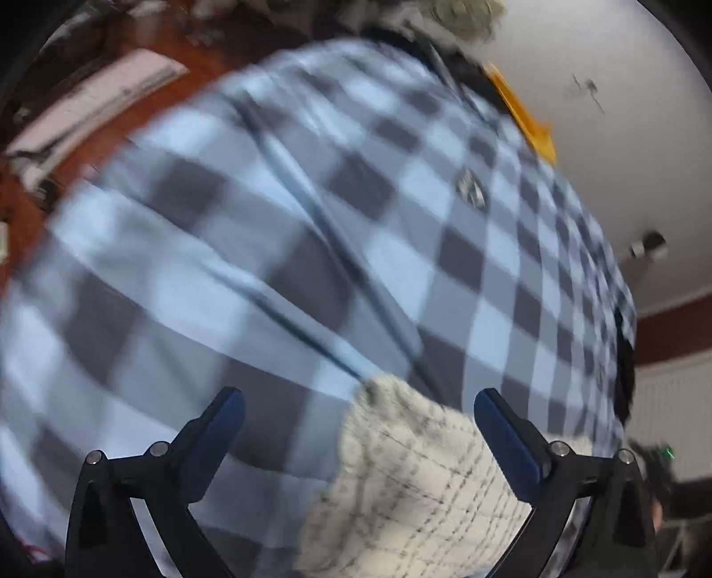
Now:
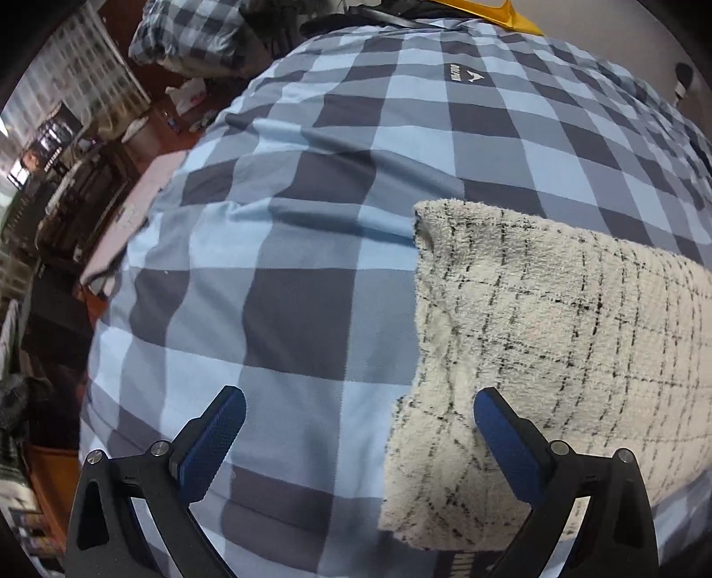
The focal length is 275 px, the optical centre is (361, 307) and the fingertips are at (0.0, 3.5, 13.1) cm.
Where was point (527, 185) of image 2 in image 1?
[463, 345]
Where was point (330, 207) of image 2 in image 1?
[310, 321]
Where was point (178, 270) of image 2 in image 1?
[130, 300]
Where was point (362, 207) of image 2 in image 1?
[337, 338]
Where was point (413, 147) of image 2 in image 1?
[397, 275]
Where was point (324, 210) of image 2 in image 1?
[303, 322]
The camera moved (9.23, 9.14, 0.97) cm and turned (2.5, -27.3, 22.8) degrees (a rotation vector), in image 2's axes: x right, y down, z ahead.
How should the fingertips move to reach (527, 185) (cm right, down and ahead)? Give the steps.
In image 1: (463, 345)
Lens distortion: too large to triangulate
Depth by eye ≈ 19.5 cm
Right of the camera ≈ 14.9 cm
Down from the camera ≈ -11.0 cm
From the fingertips = (right, down, depth) - fingertips = (14.9, -11.0, 19.5) - (0.0, 3.5, 13.1) = (14.9, -14.5, 6.4) cm
Is that point where the fingertips would close? no
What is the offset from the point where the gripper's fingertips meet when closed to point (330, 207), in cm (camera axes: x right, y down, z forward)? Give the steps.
In image 1: (310, 321)
Lens distortion: small
With the camera's turn undone = (310, 321) rotated by (-2.5, 27.3, -22.8) degrees = (453, 326)
Parallax in x = 453 - 330 = 123 px
Pixels from centre = 453 - 361 = 92 px
Depth = (focal length * move right - pixels from centre * move ahead) / parallax = (275 * 9.23 - 92 * 0.97) / 123 = (2538.25 - 89.24) / 123 = 2449.01 / 123 = 19.9 cm
Right of the camera ≈ -2.4 cm
Down from the camera ≈ -7.7 cm
From the fingertips = (right, down, depth) - fingertips = (-2.4, -7.7, 19.9) - (0.0, 3.5, 13.1) = (-2.4, -11.2, 6.8) cm
Is that point where the fingertips would close? no
